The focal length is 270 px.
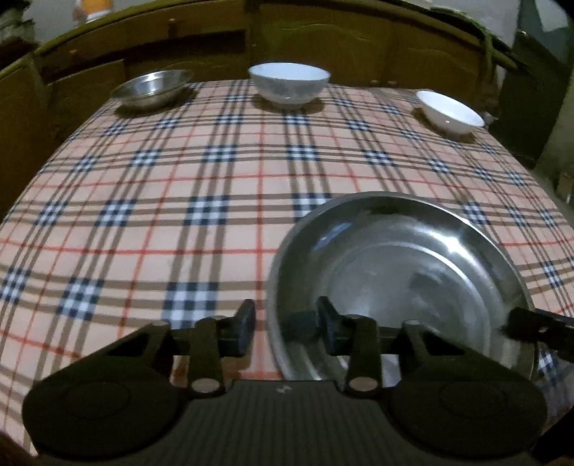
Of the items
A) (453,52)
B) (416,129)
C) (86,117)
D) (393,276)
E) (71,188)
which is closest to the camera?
(393,276)

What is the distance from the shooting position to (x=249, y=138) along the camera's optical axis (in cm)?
33.6

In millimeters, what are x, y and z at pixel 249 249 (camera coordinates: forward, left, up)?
(218, 30, -4)

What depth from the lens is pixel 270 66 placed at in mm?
407

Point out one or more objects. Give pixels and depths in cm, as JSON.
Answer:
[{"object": "checked tablecloth", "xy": [215, 172], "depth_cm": 28.6}]

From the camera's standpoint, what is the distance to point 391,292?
0.629 feet

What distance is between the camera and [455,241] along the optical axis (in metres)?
0.211

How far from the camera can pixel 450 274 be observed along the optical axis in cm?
20.1

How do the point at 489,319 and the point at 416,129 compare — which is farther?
the point at 416,129

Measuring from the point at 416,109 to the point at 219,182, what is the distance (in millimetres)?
491

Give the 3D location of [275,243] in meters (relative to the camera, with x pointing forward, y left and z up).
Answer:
(0.223, 0.009, 0.001)

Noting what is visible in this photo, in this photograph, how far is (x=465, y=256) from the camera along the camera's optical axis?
20.3 cm

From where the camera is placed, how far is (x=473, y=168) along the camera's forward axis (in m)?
0.348

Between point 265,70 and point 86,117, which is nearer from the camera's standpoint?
point 265,70

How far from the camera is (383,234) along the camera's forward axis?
219 mm

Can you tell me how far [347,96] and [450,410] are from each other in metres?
0.559

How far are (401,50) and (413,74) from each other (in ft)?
0.296

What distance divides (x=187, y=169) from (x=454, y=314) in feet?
1.010
